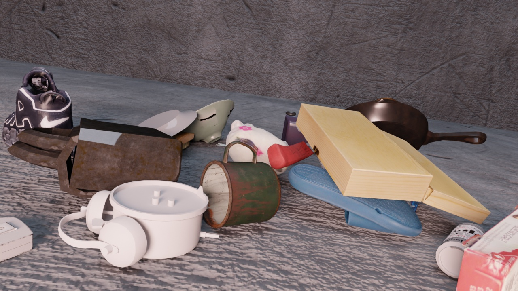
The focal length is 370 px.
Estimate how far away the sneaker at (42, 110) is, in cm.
69.2
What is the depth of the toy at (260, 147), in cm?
75.4
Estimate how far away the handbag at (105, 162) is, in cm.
51.8
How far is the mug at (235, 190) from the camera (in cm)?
48.9
